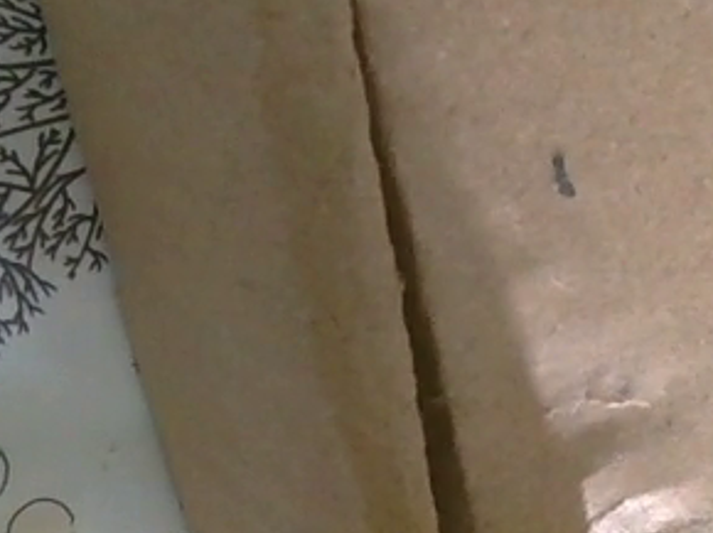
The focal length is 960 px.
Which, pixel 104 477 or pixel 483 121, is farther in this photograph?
pixel 104 477

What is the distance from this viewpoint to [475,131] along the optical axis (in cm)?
8.1

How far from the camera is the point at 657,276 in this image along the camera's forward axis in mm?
94

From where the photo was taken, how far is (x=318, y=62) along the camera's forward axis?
7.6cm

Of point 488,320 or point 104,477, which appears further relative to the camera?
point 104,477

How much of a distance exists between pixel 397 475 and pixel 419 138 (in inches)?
1.13

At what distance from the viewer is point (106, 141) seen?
104 mm

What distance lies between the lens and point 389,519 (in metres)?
0.084

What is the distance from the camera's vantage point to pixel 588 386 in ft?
0.296

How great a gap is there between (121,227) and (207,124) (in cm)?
2.5

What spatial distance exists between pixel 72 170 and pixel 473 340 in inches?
2.07

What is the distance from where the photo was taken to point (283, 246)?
0.274 ft

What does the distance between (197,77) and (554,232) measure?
0.034 meters

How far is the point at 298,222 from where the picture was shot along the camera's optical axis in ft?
0.266

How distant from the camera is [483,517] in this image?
0.276ft

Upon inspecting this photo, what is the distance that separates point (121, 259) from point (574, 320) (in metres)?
0.052

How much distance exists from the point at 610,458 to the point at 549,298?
0.019 metres

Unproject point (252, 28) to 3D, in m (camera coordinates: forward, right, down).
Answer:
(0.078, -0.008, -0.019)

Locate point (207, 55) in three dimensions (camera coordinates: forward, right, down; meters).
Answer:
(0.085, -0.012, -0.018)

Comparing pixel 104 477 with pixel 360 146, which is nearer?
pixel 360 146

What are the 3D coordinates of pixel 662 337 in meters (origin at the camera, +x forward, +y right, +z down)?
(0.096, 0.031, 0.007)
